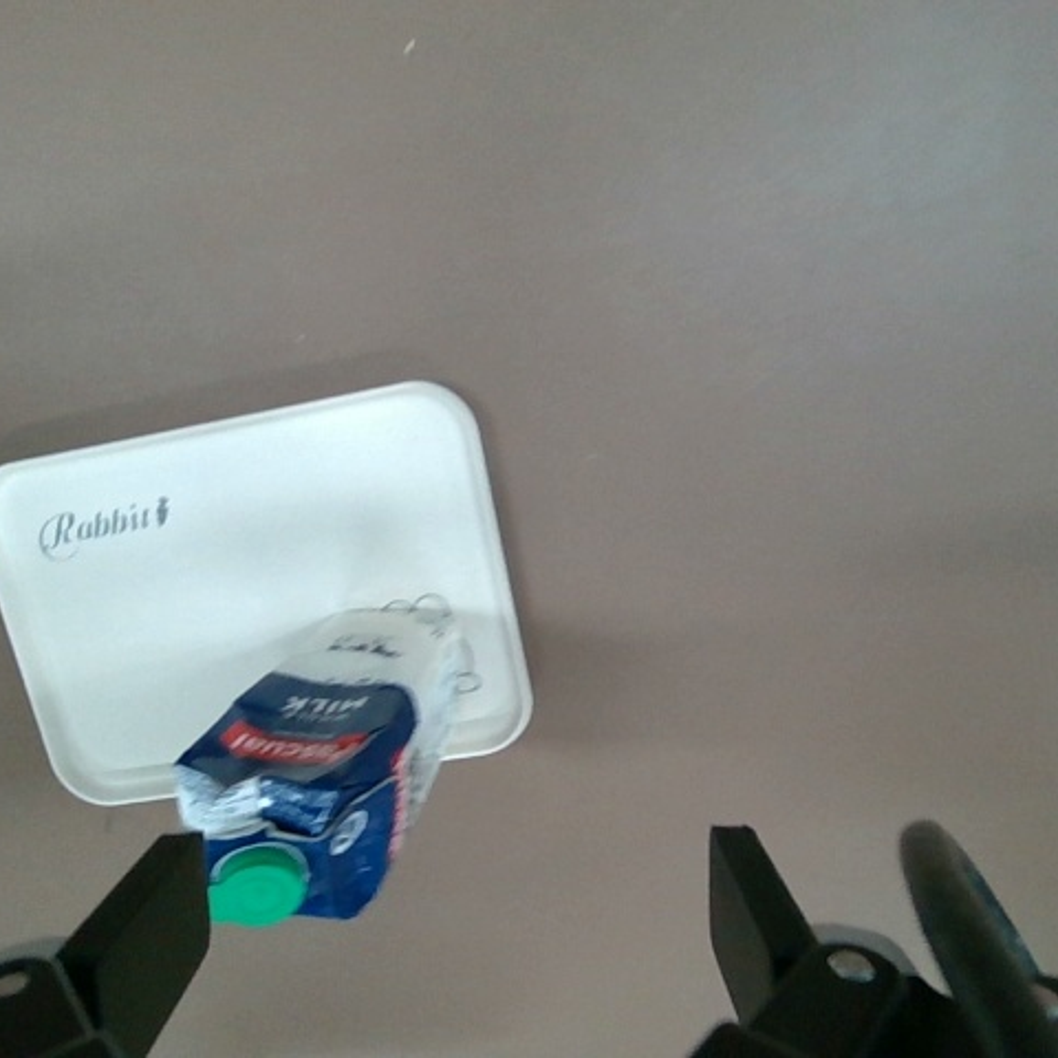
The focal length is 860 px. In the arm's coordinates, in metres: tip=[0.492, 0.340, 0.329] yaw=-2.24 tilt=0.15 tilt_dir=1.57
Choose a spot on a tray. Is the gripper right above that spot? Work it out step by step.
Tray: at (245, 563)
Spot straight below the gripper: (557, 520)
Gap right in the image ≈ -0.178 m
Gap up in the image ≈ -0.025 m
Image right, in the arm's axes = (cos(yaw), sin(yaw)) = (cos(-2.24), sin(-2.24)) = (-0.620, -0.784)
Image up, in the arm's axes = (-sin(yaw), cos(yaw)) = (0.784, -0.620)
Move = gap right · image right + gap up · image up = -0.178 · (-0.620, -0.784) + (-0.025) · (0.784, -0.620) = (0.091, 0.155) m
New position = tip + move = (0.492, 0.340) + (0.091, 0.155) = (0.583, 0.495) m
Length of the move = √(0.091² + 0.155²) = 0.180 m
Lined up (within 0.02 m)? 0.180 ≥ 0.02, so no
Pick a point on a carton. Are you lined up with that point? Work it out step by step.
Carton: at (316, 783)
Spot straight below the gripper: (557, 520)
Gap right in the image ≈ -0.074 m
Gap up in the image ≈ -0.056 m
Image right, in the arm's axes = (cos(yaw), sin(yaw)) = (cos(-2.24), sin(-2.24)) = (-0.620, -0.784)
Image up, in the arm's axes = (-sin(yaw), cos(yaw)) = (0.784, -0.620)
Move = gap right · image right + gap up · image up = -0.074 · (-0.620, -0.784) + (-0.056) · (0.784, -0.620) = (0.002, 0.093) m
New position = tip + move = (0.492, 0.340) + (0.002, 0.093) = (0.494, 0.433) m
Length of the move = √(0.002² + 0.093²) = 0.093 m
Lined up (within 0.02 m)? 0.093 ≥ 0.02, so no
